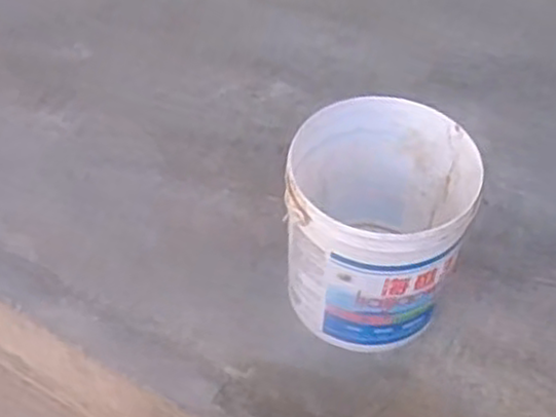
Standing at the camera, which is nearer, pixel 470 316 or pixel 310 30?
pixel 470 316

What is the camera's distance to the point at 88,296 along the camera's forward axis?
0.856m

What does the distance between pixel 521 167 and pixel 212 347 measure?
0.482m

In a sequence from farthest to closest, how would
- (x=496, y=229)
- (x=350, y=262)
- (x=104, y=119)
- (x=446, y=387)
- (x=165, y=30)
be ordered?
(x=165, y=30)
(x=104, y=119)
(x=496, y=229)
(x=446, y=387)
(x=350, y=262)

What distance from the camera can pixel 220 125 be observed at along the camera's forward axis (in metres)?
1.039

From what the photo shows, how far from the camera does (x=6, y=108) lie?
104.3 cm

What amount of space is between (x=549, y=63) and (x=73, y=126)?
2.353ft

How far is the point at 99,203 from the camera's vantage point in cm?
94.5

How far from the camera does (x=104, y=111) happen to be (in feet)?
3.445

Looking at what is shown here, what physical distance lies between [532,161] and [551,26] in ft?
1.108

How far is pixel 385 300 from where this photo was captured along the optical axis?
0.720m

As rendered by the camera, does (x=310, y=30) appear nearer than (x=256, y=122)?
No

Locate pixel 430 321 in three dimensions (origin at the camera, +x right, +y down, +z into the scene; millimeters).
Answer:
(166, 124, 823)

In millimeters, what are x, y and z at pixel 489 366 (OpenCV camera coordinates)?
(226, 168, 801)

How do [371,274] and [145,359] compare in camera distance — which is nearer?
[371,274]

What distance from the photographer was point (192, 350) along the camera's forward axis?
2.653 ft

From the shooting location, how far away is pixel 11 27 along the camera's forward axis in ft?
3.843

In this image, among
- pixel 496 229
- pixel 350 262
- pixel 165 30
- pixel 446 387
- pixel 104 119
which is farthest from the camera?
pixel 165 30

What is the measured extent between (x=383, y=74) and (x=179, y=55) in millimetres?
305

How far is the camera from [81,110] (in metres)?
1.051

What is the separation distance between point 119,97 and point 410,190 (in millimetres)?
450

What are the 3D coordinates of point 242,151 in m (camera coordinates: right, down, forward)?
(-0.048, -0.076, 1.012)

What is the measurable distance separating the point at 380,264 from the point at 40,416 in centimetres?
53.2
